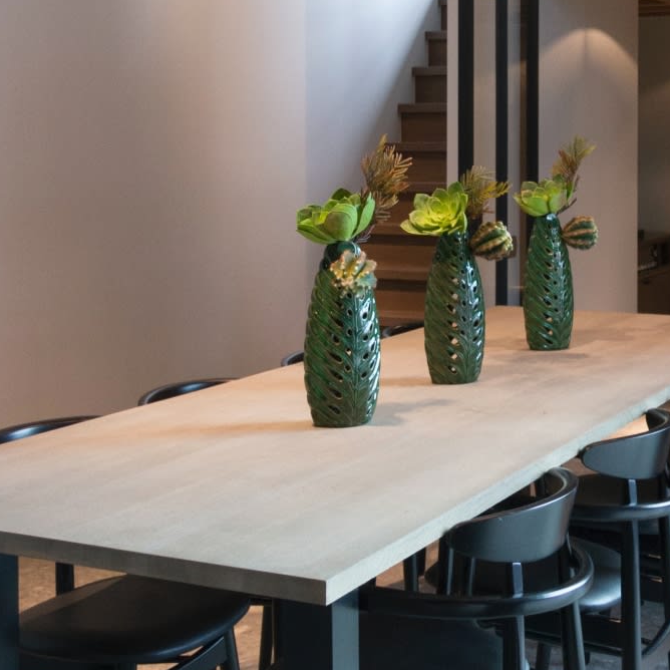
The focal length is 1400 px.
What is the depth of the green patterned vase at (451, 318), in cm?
332.2
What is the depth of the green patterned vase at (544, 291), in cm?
385.9
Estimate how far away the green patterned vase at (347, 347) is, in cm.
279.5
